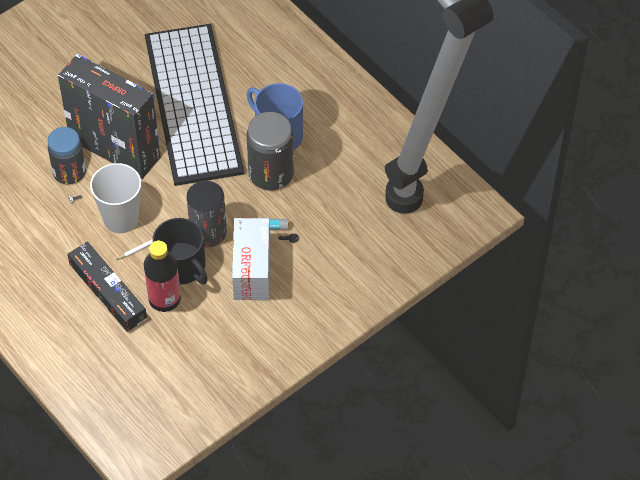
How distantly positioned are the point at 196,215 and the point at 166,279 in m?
0.142

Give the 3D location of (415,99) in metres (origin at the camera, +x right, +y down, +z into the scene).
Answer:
(0.184, -0.271, 3.631)

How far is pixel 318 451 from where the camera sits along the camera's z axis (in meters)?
4.149

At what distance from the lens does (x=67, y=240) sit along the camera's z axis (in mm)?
3386

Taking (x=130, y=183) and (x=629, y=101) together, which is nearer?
(x=130, y=183)

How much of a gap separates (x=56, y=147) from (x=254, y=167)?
1.168 feet

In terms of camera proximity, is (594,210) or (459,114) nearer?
(459,114)

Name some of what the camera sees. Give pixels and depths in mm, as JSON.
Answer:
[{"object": "mug", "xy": [184, 248], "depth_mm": 3372}, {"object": "cup", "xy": [117, 196], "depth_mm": 3406}]

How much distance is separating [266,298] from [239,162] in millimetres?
293

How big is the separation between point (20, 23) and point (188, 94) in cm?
38.4

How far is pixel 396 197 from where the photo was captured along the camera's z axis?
3.396 m

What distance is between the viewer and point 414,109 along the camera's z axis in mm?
3659

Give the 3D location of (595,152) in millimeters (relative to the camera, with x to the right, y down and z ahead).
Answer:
(672, -213, 4596)

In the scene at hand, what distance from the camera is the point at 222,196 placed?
129.64 inches

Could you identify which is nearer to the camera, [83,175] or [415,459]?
[83,175]

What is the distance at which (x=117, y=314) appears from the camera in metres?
3.268

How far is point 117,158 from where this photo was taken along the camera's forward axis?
11.328ft

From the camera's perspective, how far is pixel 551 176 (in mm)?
3370
